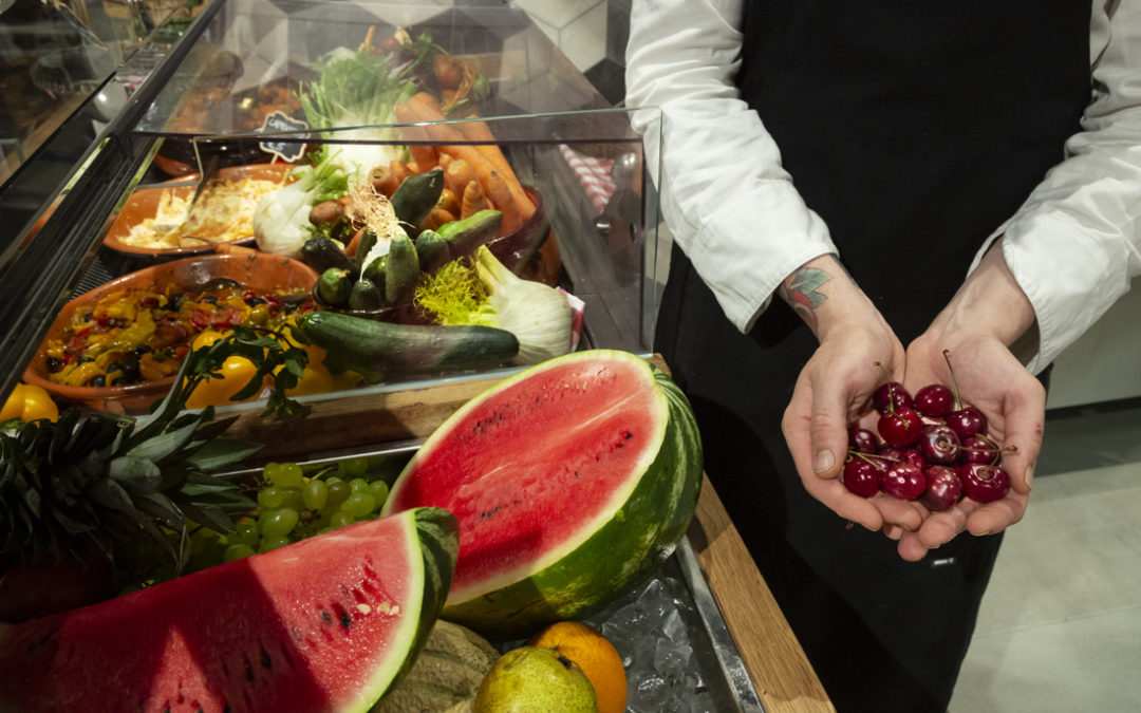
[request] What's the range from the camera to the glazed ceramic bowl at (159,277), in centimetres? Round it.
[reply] Around 92cm.
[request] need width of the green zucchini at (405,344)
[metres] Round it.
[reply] 0.05m wide.
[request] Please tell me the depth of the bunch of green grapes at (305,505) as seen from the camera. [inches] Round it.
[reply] Roughly 27in.
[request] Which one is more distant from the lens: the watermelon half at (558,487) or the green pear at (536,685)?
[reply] Looks like the watermelon half.
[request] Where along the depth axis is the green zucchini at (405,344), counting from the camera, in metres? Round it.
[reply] Roughly 0.80m.
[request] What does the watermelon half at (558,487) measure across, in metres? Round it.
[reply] Around 0.25m, I'd say.
